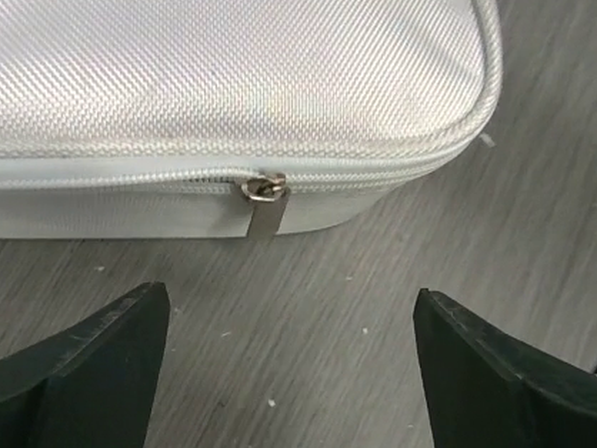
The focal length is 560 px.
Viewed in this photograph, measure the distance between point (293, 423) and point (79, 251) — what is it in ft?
0.360

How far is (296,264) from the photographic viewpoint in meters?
0.239

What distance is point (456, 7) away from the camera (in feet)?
0.560

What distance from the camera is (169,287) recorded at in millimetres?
225

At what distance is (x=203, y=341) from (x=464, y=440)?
0.137 meters

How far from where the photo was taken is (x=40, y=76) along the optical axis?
138 millimetres

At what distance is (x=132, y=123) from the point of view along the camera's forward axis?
142 mm

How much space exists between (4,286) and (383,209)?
0.159m

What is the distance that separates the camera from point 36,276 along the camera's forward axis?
0.702ft

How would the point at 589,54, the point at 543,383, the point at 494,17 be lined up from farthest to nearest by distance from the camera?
the point at 589,54
the point at 494,17
the point at 543,383

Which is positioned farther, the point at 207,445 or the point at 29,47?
the point at 207,445

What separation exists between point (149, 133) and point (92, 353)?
0.214ft

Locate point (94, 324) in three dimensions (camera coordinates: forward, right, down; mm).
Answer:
(110, -40, 20)

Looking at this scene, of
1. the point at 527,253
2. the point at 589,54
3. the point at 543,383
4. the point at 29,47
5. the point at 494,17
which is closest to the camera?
the point at 543,383

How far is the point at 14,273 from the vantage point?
0.212m

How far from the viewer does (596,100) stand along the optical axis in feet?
0.964

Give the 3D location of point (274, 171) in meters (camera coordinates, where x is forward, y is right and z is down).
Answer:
(0.150, -0.006, -0.014)

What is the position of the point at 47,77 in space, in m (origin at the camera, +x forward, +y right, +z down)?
(0.138, -0.062, -0.036)

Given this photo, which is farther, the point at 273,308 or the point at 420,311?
the point at 273,308

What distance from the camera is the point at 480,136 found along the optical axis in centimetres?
27.3

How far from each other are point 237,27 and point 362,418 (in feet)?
0.532

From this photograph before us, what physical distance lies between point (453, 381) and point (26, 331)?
16.6 cm

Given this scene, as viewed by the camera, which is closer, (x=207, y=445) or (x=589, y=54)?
(x=207, y=445)
